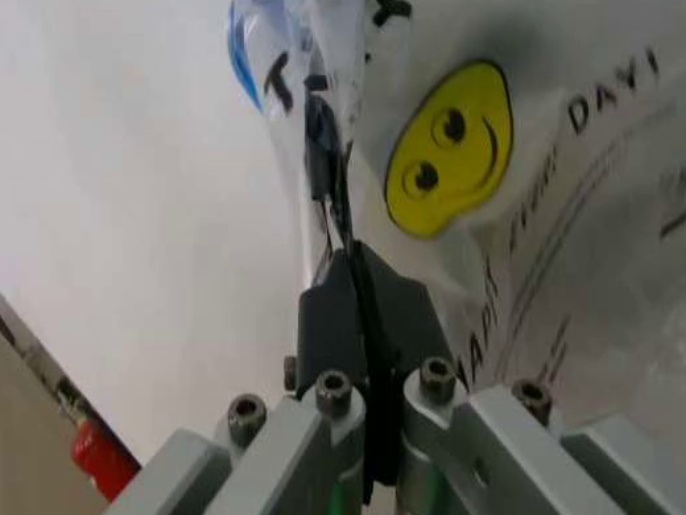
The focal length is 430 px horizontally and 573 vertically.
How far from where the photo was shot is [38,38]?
0.48 m

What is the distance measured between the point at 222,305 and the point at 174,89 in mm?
218

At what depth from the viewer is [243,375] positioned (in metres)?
0.61

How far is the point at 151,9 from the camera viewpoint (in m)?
0.42

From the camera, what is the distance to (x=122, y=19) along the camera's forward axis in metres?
0.44

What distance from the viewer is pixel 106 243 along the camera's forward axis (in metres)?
0.59

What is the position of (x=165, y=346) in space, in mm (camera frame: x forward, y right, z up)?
(645, -278, -104)

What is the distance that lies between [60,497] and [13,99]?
187.6 centimetres

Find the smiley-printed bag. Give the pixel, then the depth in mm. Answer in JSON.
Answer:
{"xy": [524, 173], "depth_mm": 333}

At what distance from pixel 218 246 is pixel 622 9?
1.388ft

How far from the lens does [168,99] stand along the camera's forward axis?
1.514 ft

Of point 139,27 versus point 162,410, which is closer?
point 139,27

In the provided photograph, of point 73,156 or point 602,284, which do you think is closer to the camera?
point 602,284

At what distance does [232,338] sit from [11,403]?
6.073ft

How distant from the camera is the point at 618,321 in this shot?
36.4 centimetres

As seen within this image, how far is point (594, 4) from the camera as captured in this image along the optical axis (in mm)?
295

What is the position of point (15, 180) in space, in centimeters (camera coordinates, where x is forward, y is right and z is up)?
(60.0, -49.2, 8.7)
